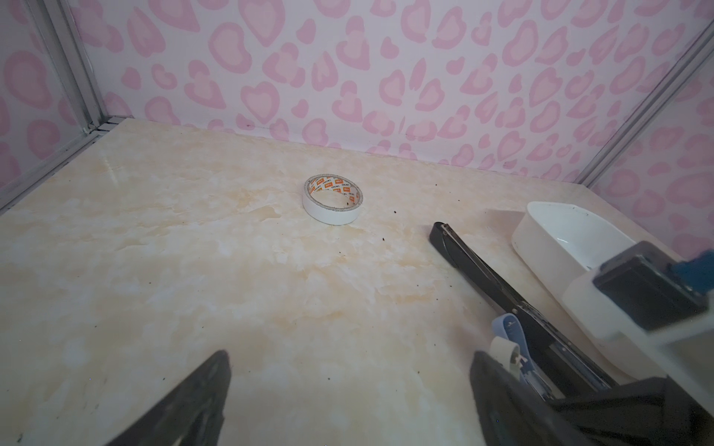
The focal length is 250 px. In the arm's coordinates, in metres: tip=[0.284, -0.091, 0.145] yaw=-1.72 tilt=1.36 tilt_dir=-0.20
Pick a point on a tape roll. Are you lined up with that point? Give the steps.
Tape roll: at (325, 181)
Going straight down, the gripper lands: below the picture
Error right in the picture ≈ -0.006 m
Error up in the picture ≈ 0.319 m
Picture right, in the arm's axes = (cos(yaw), sin(yaw)) = (cos(-1.72), sin(-1.72)) = (-0.149, -0.989)
Picture up, in the arm's axes = (-sin(yaw), cos(yaw)) = (0.989, -0.149)
Move = error right × picture right + error up × picture up = -0.006 × (-0.149, -0.989) + 0.319 × (0.989, -0.149) = (0.316, -0.042) m
New position = tip + move = (0.284, -0.091) + (0.316, -0.042) = (0.600, -0.133) m
Length of the move = √(0.316² + (-0.042)²) = 0.319 m
Lined up (within 0.02 m)? 0.319 ≥ 0.02, so no
